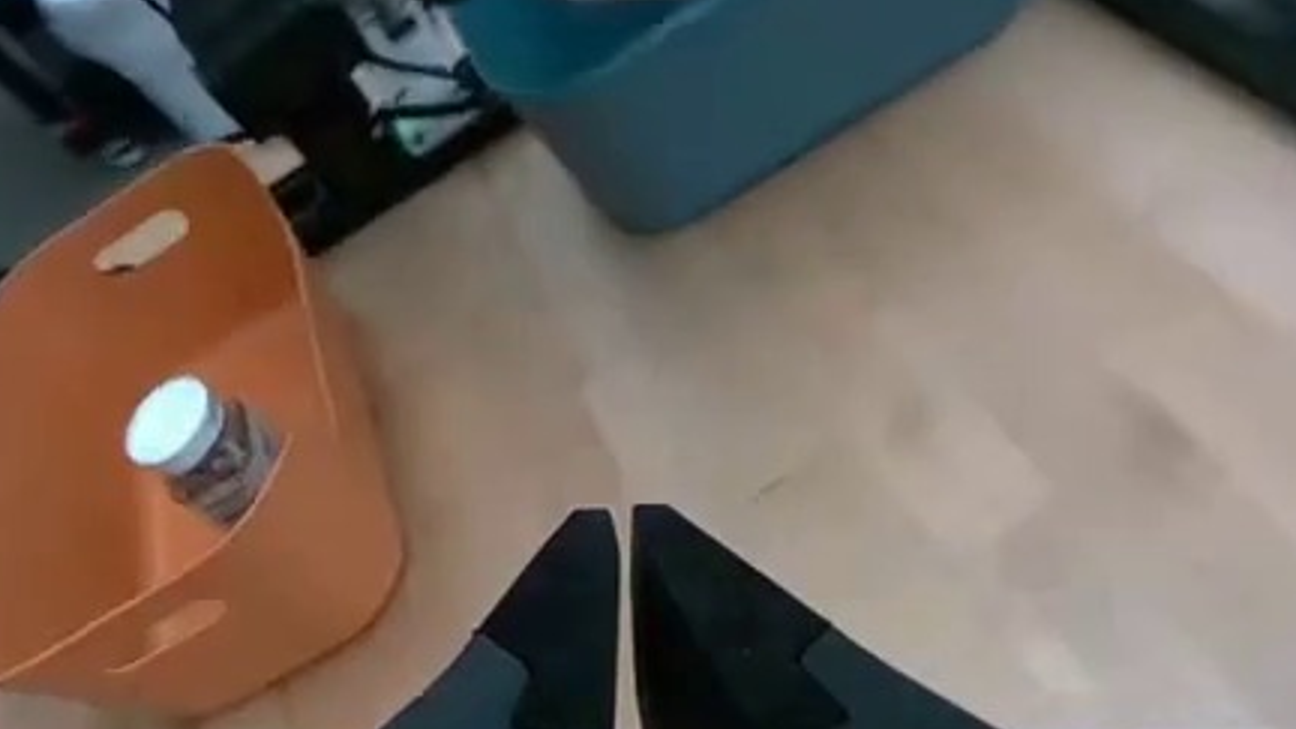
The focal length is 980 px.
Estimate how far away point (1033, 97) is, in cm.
44.6
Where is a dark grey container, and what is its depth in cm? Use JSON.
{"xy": [676, 91], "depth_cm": 42.3}
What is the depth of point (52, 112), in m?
2.63
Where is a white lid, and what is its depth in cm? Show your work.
Position in the image: (175, 427)
Opposite edges: (137, 464), (209, 392)
Size in the image = sqrt((209 - 137)**2 + (464 - 392)**2) = 102 px
True size ~ 4.4 cm
Depth = focal length * true size / size in the image = 980 * 4.4 / 102 = 42.3 cm
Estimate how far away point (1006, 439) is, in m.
0.37
